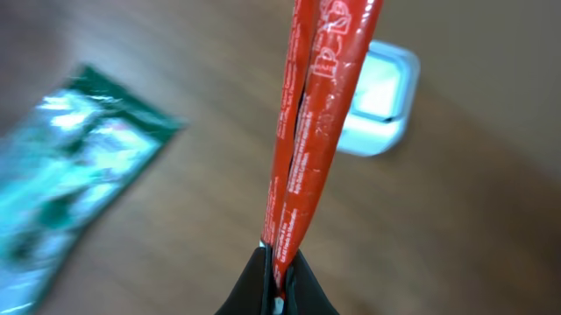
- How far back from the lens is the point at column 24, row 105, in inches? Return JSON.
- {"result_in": 13.1}
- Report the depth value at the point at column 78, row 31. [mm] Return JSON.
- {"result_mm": 370}
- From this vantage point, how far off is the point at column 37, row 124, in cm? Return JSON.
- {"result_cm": 31.6}
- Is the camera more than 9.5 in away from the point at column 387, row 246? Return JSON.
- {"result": true}
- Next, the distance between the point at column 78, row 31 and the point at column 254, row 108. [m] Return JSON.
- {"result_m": 0.251}
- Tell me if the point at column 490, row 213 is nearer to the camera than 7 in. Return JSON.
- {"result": false}
